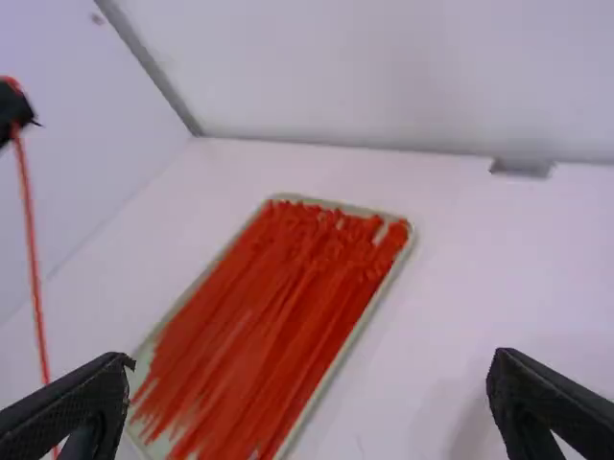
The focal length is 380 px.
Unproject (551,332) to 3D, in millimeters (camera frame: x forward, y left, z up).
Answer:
(321, -209, -84)

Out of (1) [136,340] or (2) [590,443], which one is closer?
(2) [590,443]

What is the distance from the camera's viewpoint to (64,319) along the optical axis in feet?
2.076

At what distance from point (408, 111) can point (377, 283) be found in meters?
0.270

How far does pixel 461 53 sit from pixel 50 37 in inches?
28.07

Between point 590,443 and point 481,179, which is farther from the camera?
point 481,179

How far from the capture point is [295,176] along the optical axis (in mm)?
639

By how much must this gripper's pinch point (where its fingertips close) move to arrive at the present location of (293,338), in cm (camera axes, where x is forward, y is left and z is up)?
(31.3, 1.7, -7.8)

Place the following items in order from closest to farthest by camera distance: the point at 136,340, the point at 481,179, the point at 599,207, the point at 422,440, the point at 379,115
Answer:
1. the point at 422,440
2. the point at 599,207
3. the point at 481,179
4. the point at 136,340
5. the point at 379,115

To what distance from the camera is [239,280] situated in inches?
20.03

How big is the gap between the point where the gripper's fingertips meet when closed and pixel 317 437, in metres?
0.289

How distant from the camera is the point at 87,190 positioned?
77.7 cm

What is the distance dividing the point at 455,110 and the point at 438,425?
1.243 ft

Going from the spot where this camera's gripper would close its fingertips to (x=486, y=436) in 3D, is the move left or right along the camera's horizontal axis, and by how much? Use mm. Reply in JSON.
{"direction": "right", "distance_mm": 136}

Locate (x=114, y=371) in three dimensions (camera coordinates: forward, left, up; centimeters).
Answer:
(8.9, 4.6, -3.3)

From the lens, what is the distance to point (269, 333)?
0.427 m

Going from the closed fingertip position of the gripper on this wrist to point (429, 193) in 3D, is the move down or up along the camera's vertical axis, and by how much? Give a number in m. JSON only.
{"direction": "up", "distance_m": 0.089}

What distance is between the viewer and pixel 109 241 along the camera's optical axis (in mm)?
756

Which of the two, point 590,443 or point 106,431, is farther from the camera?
point 106,431

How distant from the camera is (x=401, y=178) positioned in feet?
1.739

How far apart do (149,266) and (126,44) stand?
0.487m

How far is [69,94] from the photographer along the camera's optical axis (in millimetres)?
721

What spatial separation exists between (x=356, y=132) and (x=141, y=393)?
0.491 m

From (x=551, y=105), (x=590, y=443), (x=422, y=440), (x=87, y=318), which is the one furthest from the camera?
(x=87, y=318)

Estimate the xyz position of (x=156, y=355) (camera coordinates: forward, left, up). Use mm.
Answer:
(483, 195, -156)

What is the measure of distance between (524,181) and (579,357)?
217 millimetres

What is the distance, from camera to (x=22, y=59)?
659mm
